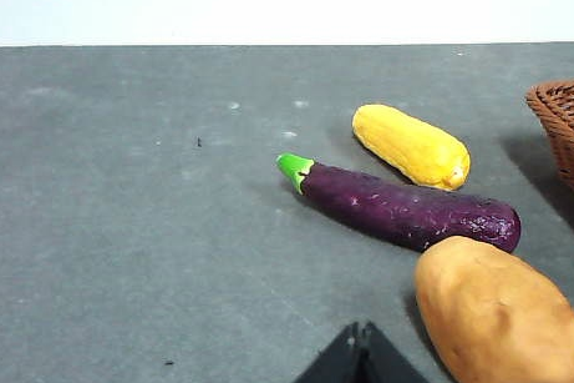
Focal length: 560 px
estimated width of the yellow vegetable at (x=432, y=157) = 43 millimeters
depth of the yellow vegetable at (x=432, y=157) = 408 millimeters
the eggplant at (x=410, y=216) distance from viewpoint = 348 millimeters
